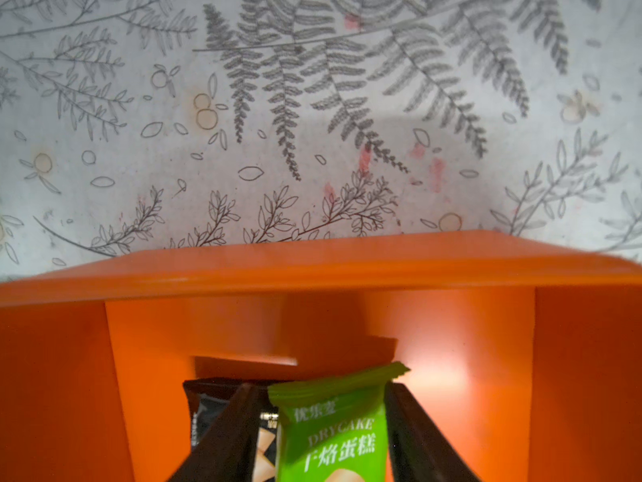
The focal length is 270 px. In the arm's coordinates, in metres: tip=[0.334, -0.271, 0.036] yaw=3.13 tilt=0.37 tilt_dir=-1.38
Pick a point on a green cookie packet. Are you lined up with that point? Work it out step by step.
Green cookie packet: at (334, 434)
Spot straight below the gripper: (317, 390)
Gap right in the picture: about 0.005 m
Gap up in the picture: about -0.015 m
Picture right, in the arm's axes = (cos(yaw), sin(yaw)) = (cos(3.13), sin(3.13)) = (-1.000, 0.012)
Picture up, in the arm's axes = (-sin(yaw), cos(yaw)) = (-0.012, -1.000)
Move = gap right * picture right + gap up * picture up = 0.005 * (-1.000, 0.012) + (-0.015) * (-0.012, -1.000) = (-0.005, 0.015) m
Goal = tip + move = (0.334, -0.271) + (-0.005, 0.015) = (0.329, -0.256) m
Length of the move = sqrt((-0.005)^2 + 0.015^2) = 0.016 m
Lined up (within 0.02 m)? 0.016 < 0.02, so yes
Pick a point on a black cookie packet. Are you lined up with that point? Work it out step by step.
Black cookie packet: at (201, 412)
Spot straight below the gripper: (317, 390)
Gap right in the picture: about -0.049 m
Gap up in the picture: about -0.017 m
Picture right, in the arm's axes = (cos(yaw), sin(yaw)) = (cos(3.13), sin(3.13)) = (-1.000, 0.012)
Picture up, in the arm's axes = (-sin(yaw), cos(yaw)) = (-0.012, -1.000)
Move = gap right * picture right + gap up * picture up = -0.049 * (-1.000, 0.012) + (-0.017) * (-0.012, -1.000) = (0.049, 0.016) m
Goal = tip + move = (0.334, -0.271) + (0.049, 0.016) = (0.383, -0.255) m
Length of the move = sqrt(0.049^2 + 0.016^2) = 0.052 m
Lined up (within 0.02 m)? 0.052 >= 0.02, so no
